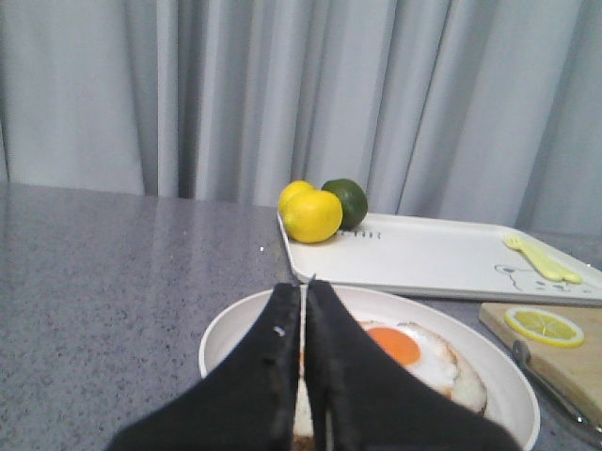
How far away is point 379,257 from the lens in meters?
0.546

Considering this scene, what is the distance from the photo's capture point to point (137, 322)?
347mm

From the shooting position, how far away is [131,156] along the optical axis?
0.709 meters

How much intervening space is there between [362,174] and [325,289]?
0.644m

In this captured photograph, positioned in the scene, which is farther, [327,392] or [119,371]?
[119,371]

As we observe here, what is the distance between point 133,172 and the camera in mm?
714

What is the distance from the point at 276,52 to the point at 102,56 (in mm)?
248

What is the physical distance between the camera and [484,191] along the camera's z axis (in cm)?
80.2

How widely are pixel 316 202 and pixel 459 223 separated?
0.937 feet

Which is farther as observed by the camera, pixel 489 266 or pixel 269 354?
pixel 489 266

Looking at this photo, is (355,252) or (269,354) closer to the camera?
(269,354)

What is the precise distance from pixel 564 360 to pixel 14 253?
48.1 cm

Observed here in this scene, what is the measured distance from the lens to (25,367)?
0.926 ft

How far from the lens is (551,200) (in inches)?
32.75

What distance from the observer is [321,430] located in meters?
0.085

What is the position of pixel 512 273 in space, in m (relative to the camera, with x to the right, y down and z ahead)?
(0.249, 0.082, 0.550)

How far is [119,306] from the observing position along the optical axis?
14.48 inches

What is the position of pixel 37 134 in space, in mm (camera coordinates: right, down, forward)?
(-396, -105, 697)

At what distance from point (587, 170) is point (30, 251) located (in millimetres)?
858

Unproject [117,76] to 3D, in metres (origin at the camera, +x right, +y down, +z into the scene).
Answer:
(-0.269, -0.187, 0.677)

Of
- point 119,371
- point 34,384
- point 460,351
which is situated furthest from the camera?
point 460,351

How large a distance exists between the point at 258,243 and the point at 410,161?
338mm

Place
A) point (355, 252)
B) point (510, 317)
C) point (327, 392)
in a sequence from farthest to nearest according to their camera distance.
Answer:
1. point (355, 252)
2. point (510, 317)
3. point (327, 392)
